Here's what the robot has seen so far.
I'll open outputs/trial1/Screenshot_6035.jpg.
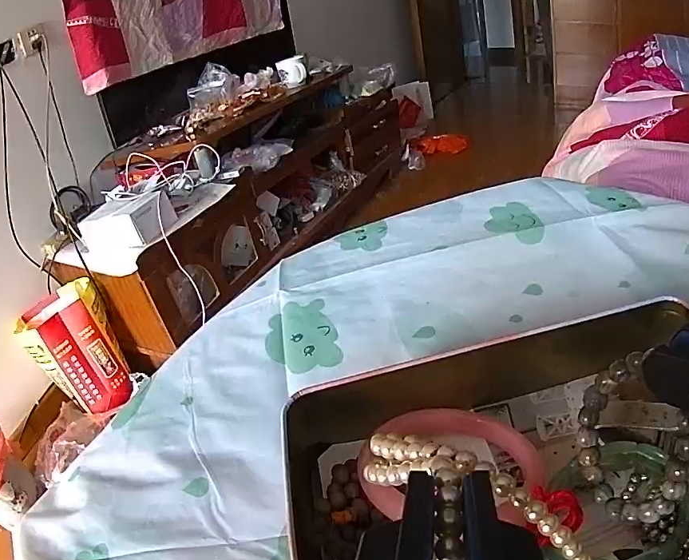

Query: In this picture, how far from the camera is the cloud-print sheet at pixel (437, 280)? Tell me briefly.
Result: Around 31.9cm.
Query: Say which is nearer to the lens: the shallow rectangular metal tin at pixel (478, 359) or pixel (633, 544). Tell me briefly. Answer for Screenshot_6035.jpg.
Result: Pixel (633, 544) is nearer the lens.
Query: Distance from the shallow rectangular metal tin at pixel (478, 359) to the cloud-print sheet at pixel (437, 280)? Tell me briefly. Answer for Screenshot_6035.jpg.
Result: The distance is about 11.7cm.
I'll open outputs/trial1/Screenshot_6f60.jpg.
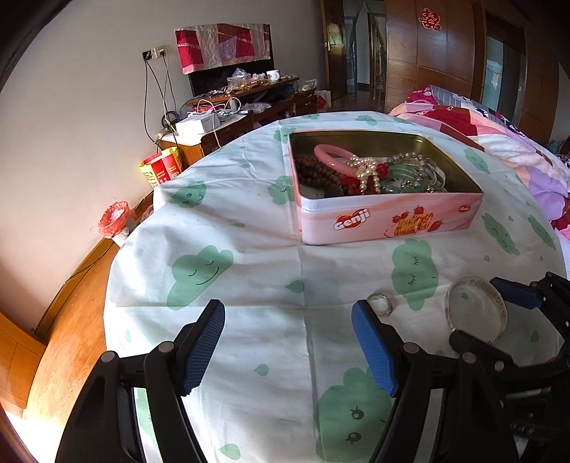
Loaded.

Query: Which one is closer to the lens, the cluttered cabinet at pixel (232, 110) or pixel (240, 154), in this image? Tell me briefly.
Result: Pixel (240, 154) is nearer the lens.
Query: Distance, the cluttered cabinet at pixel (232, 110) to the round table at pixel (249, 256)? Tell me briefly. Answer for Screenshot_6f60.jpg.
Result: 127.3cm or so.
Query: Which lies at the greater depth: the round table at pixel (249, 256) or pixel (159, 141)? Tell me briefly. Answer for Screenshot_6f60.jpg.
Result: I think pixel (159, 141).
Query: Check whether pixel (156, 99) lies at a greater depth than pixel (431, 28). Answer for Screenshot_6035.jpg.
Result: no
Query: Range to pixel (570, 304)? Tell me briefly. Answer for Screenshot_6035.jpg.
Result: 27.8cm, roughly.
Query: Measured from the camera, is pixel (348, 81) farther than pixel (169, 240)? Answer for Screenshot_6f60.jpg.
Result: yes
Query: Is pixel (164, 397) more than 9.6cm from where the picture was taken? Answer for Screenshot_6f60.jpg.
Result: no
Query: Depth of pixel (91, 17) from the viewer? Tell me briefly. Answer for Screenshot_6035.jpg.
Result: Approximately 105.3cm.
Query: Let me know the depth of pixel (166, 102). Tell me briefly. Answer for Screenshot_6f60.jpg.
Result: Close to 102.5cm.
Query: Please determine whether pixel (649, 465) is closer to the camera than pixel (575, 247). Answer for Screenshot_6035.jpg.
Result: yes
